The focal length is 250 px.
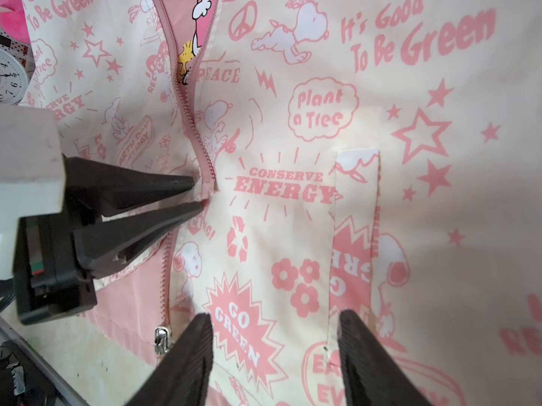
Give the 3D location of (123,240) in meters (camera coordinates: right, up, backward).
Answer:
(-0.094, -0.022, -0.162)

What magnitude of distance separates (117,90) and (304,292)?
0.28m

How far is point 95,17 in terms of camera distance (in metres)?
0.28

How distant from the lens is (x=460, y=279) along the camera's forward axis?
111mm

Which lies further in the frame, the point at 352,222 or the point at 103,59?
the point at 103,59

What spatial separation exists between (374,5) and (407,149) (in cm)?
8.2

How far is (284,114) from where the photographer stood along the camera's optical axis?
6.56 inches

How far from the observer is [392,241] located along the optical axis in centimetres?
12.9

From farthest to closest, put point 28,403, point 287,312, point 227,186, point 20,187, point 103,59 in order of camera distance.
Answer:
point 28,403 → point 103,59 → point 227,186 → point 287,312 → point 20,187

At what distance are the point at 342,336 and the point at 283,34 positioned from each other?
6.95 inches

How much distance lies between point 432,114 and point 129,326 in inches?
11.71

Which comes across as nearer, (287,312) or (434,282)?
(434,282)

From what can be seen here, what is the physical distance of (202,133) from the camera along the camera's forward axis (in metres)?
0.21

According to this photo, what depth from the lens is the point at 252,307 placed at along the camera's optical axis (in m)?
0.17

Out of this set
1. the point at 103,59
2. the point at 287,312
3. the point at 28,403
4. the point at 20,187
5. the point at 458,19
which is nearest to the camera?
the point at 20,187

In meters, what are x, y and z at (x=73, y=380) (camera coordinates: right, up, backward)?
(-0.235, -0.197, -0.308)

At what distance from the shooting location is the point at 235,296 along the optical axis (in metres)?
0.18

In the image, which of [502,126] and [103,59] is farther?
[103,59]

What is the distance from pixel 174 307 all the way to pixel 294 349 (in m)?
0.11

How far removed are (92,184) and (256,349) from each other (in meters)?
0.15

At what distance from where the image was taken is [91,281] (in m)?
0.17

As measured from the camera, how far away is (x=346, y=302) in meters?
0.14

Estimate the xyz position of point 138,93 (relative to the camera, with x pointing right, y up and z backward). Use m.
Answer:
(-0.140, 0.108, -0.260)
